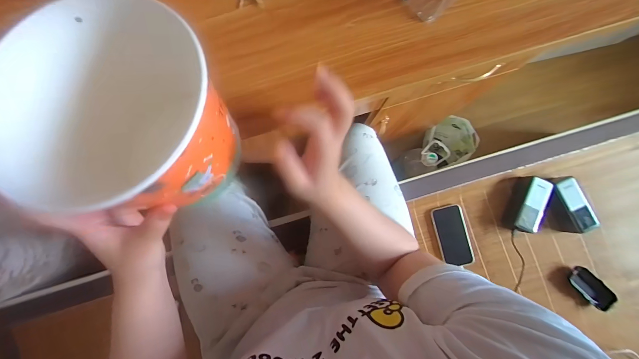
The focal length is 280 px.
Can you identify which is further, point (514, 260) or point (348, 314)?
point (514, 260)

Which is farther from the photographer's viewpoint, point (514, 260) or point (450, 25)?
point (514, 260)

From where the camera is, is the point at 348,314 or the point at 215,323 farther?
the point at 215,323

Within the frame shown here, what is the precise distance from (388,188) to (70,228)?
1.568 feet

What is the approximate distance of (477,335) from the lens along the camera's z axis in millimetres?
248

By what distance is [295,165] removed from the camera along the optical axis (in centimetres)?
28.1

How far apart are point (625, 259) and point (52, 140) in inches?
41.90

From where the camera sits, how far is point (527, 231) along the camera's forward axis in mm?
657

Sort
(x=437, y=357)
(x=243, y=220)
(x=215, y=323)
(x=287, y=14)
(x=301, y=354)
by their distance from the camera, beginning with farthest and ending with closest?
(x=243, y=220) → (x=215, y=323) → (x=287, y=14) → (x=301, y=354) → (x=437, y=357)

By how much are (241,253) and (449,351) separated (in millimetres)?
400

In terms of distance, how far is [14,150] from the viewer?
205 millimetres

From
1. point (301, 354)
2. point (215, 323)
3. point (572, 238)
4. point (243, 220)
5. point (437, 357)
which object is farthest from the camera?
point (572, 238)

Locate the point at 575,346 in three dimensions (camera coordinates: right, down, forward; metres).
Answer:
(0.196, 0.128, 0.218)

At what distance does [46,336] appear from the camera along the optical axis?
25.44 inches

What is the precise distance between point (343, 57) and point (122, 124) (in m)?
0.260

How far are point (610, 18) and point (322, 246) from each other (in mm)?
568

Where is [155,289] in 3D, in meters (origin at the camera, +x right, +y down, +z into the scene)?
(-0.178, 0.119, 0.308)

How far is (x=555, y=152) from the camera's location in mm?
668

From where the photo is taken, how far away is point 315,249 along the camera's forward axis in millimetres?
601

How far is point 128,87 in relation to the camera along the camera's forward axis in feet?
0.862

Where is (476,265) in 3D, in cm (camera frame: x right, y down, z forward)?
(37.2, 20.4, 67.4)

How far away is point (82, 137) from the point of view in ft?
0.791

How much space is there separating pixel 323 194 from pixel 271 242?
32.2cm
